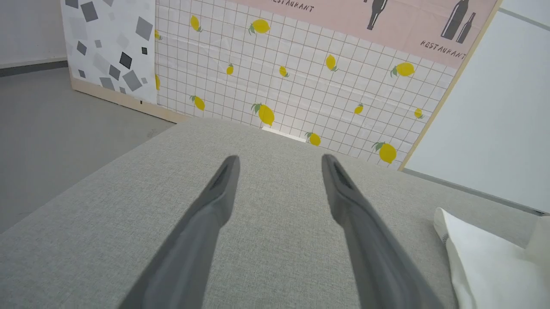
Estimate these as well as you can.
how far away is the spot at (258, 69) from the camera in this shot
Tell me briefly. Roughly 36.7 inches.
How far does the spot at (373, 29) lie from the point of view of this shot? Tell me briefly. Depth: 30.8 inches.
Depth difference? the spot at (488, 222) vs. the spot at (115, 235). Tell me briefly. 6.2 inches farther.
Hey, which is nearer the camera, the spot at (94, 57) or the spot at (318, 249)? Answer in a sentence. That's the spot at (318, 249).
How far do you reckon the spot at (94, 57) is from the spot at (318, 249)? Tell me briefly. 55.7 inches
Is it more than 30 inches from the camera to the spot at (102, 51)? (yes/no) Yes
